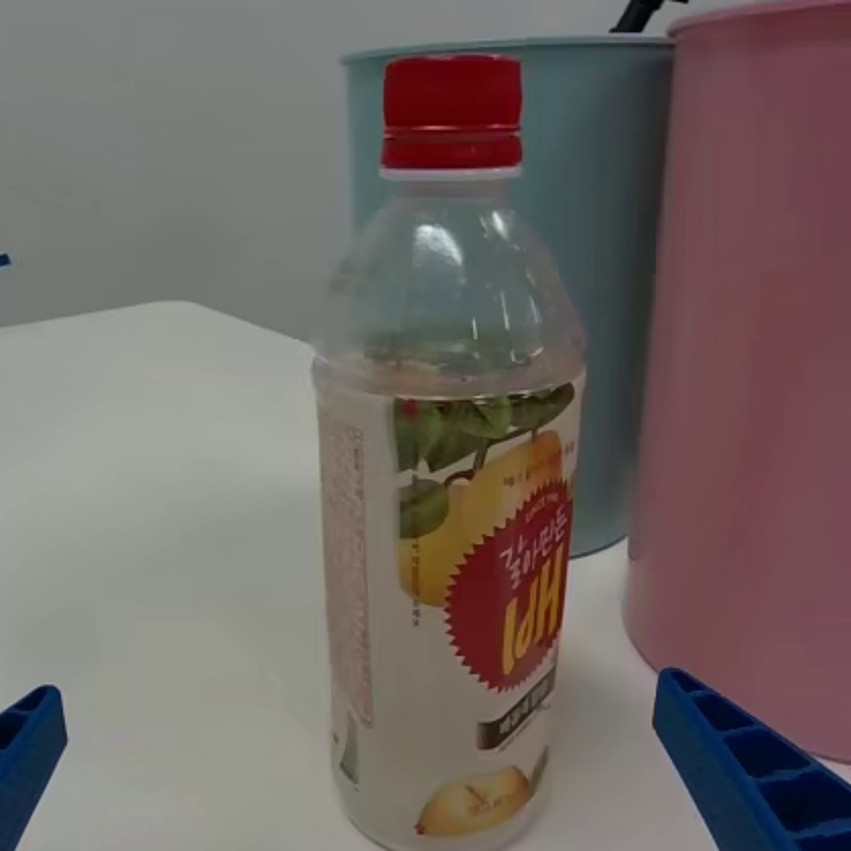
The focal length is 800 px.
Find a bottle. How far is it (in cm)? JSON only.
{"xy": [449, 372], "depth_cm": 16.9}
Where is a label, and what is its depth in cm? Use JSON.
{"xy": [445, 561], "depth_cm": 18.8}
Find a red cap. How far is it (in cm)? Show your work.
Location: (429, 110)
Edge pixels: (384, 112), (520, 112)
Apparent size = 520 - 384 = 136 px
True size: about 2.9 cm
Depth = focal length * true size / apparent size = 800 * 2.9 / 136 = 17.1 cm
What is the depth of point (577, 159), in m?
0.300
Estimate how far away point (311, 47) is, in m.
1.473
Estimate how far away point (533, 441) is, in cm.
17.9
